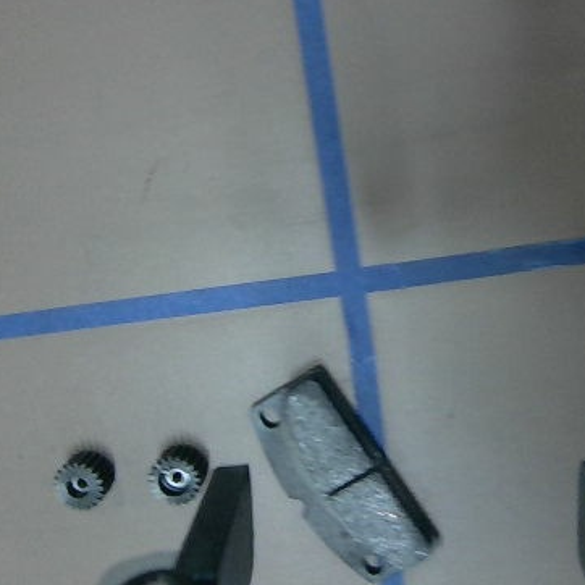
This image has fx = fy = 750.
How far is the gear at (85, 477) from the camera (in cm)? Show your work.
True size ≈ 2.6 cm
Opposite edges: (63, 501), (106, 457)
Size in the image = √((106 − 63)² + (501 − 457)²) = 62 px
Depth = focal length × true size / size in the image = 750 × 2.6 / 62 = 31.5 cm
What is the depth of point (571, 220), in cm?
27.8
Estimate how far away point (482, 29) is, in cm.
26.9
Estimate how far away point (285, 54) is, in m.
0.277
